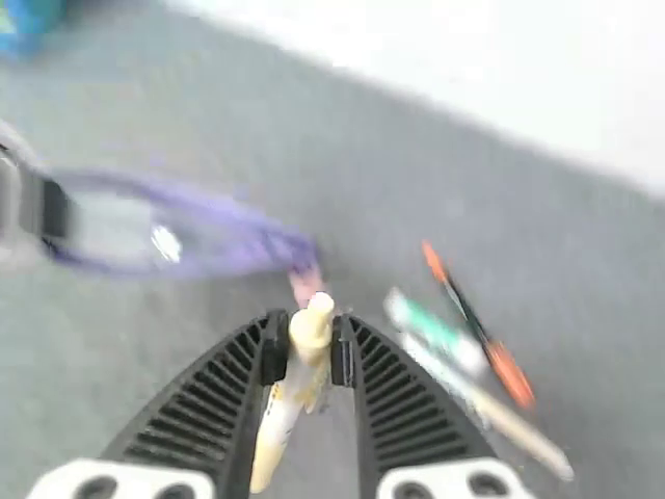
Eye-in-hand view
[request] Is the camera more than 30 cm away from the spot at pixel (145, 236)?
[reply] yep
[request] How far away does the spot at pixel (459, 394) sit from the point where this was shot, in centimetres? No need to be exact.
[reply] Roughly 36 cm.
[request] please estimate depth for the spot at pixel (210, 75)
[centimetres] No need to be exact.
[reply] It's 53 cm away.
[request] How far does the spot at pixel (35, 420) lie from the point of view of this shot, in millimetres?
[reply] Approximately 343 mm.
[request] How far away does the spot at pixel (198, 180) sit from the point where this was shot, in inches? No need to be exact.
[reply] Looks like 18 in.
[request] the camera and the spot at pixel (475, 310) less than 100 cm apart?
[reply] yep
